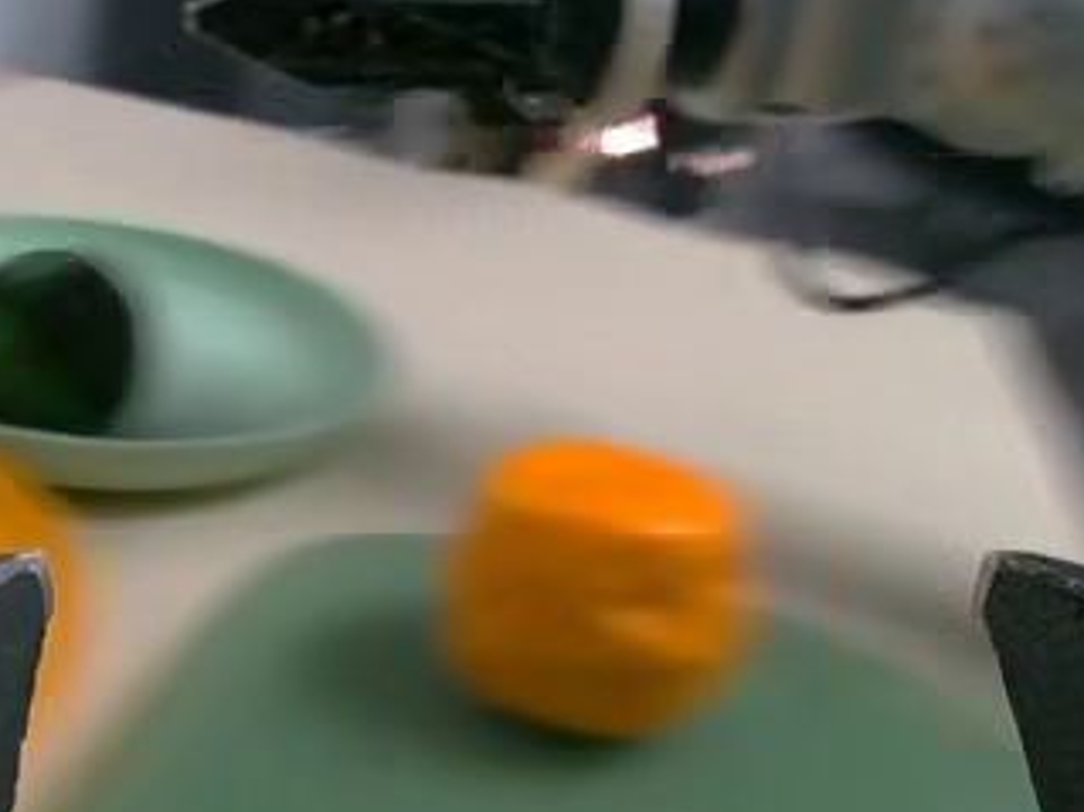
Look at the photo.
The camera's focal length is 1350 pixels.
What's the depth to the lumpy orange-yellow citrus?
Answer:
It's about 281 mm away.
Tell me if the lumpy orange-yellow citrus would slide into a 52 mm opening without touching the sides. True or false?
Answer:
False.
